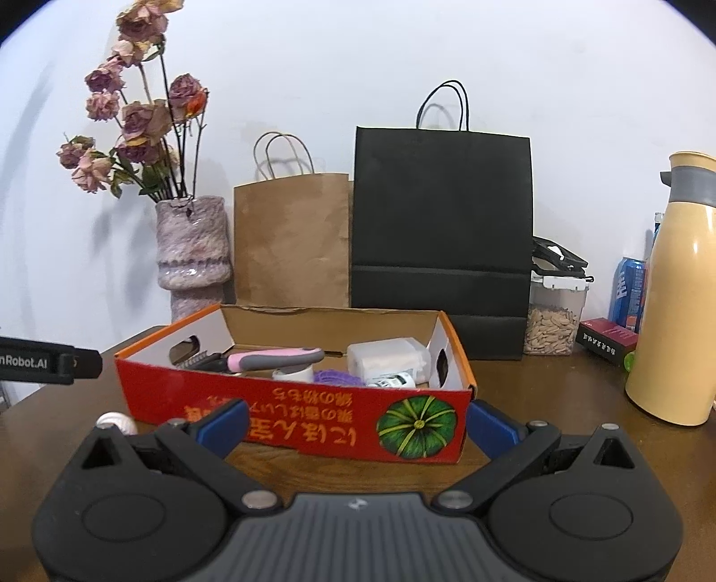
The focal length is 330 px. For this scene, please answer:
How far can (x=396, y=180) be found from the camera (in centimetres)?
42.5

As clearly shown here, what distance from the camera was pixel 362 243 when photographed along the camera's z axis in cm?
44.9

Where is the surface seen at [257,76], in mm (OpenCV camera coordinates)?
(-195, -473, 486)

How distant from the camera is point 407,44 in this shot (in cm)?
44.3

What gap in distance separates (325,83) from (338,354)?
1.559 feet

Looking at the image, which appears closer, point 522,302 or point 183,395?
point 183,395

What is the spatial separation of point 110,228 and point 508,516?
873mm

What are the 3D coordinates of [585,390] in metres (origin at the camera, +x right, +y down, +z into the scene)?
(0.292, 0.087, 0.352)

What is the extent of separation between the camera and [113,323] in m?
0.676

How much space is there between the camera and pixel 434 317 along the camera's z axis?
0.444 metres

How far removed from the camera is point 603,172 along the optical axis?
0.463m

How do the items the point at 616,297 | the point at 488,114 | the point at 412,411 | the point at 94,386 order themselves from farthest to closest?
the point at 616,297 > the point at 488,114 > the point at 94,386 > the point at 412,411

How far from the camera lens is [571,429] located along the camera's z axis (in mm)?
276

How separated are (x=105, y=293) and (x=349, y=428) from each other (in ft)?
2.510

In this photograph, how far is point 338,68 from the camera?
47.1 centimetres

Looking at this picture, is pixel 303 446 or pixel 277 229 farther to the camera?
pixel 277 229

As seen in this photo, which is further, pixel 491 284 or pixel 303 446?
pixel 491 284

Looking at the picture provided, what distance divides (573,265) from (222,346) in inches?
21.26

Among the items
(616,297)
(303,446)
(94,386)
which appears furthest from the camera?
(616,297)

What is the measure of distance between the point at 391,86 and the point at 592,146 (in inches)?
15.62

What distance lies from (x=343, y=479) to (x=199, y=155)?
624mm

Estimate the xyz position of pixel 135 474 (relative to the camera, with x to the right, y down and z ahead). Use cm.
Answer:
(-4.8, 3.2, 5.4)

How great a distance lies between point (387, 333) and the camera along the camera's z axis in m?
0.459
